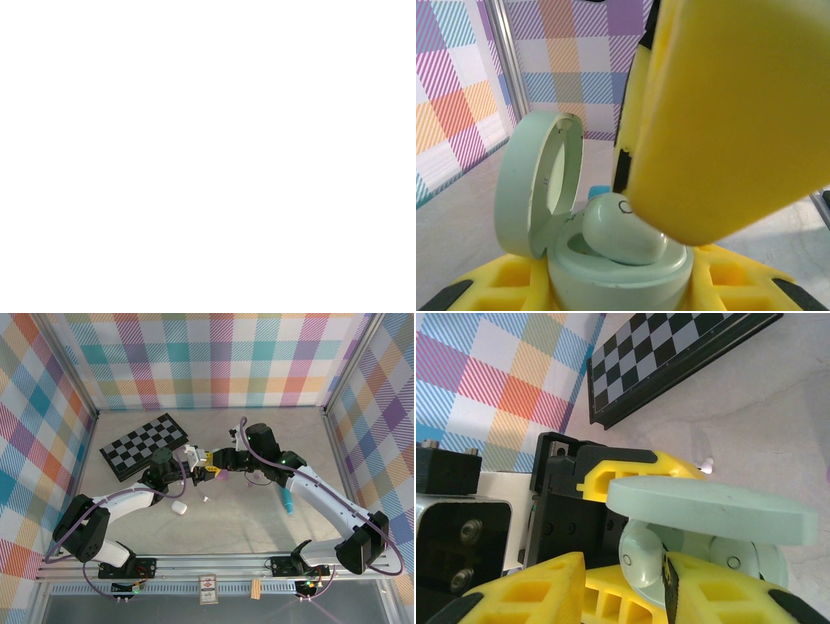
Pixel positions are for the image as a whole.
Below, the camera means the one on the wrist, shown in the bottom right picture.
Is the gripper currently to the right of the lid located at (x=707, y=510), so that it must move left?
No.
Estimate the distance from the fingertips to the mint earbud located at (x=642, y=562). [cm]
The mint earbud located at (x=642, y=562) is 0.7 centimeters away.
